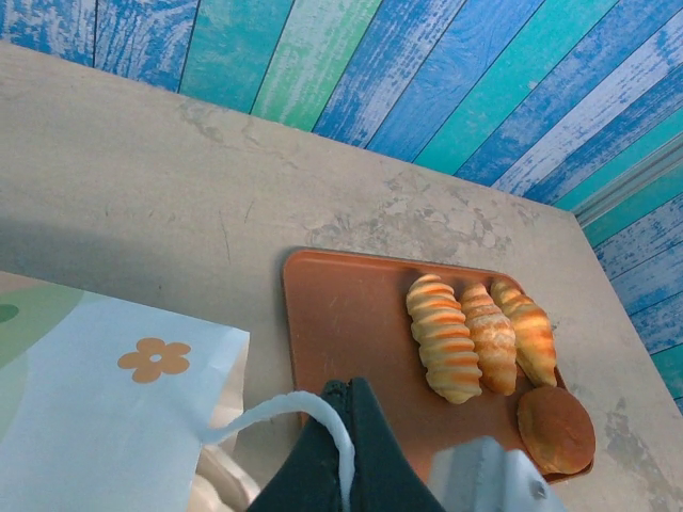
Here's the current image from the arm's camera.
(1) Compute the depth of the reddish-brown tray at (x=352, y=320) in camera coordinates. Give it in cm. Leave out the unit.
Solution: 44.8
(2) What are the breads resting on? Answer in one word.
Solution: Tray
(3) Which lies at the greater depth: the spot at pixel (x=430, y=163) or the spot at pixel (x=474, y=410)?
Solution: spot at pixel (x=430, y=163)
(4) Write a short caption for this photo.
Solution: A robot gripper reaches over a table beside a colourful plank-patterned surface.
(5) camera to the round bun at (x=555, y=427) distance pls
Give it in cm. Leave out the unit.
Solution: 45.0
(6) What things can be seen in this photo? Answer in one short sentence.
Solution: There are three long ridged breads, a round bun, a reddish-brown tray, a paper bag with a flower on it and a dark gripper on a table.
(7) Now determine: the spot at pixel (x=364, y=355) or the spot at pixel (x=644, y=54), which is farther from the camera?
Solution: spot at pixel (x=644, y=54)
